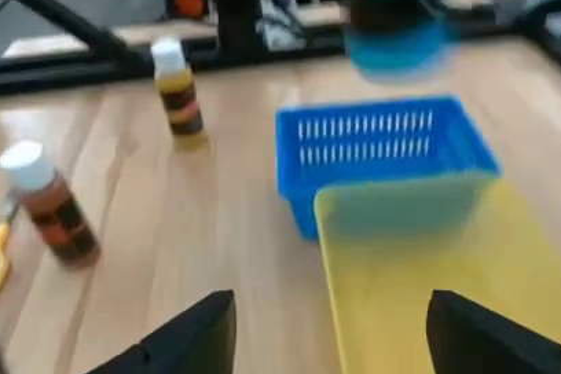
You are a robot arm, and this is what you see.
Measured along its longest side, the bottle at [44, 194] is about four inches.
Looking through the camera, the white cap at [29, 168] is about eleven inches away.
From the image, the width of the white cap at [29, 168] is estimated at one inch.
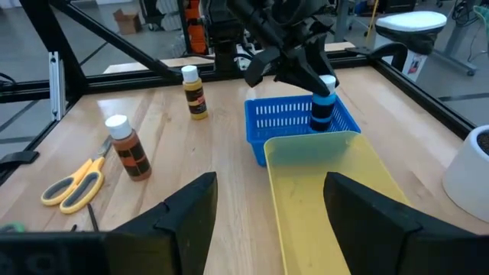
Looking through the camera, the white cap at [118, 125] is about twelve inches away.
